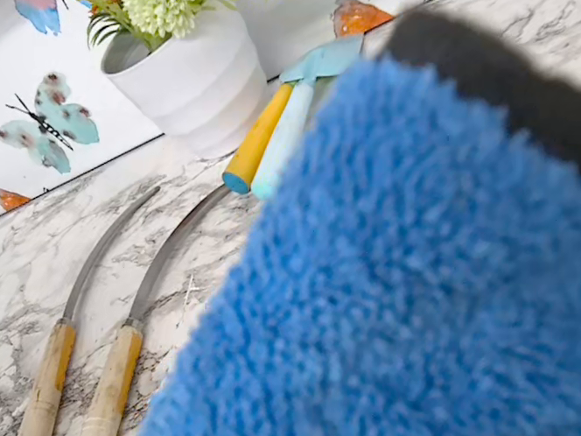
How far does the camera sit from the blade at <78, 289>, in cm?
The blade at <78, 289> sits about 55 cm away.

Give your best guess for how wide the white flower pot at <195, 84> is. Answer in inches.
Probably around 4 in.

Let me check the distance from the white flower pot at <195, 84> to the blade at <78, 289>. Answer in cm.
Approximately 21 cm.

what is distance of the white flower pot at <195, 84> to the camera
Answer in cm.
Its depth is about 48 cm.

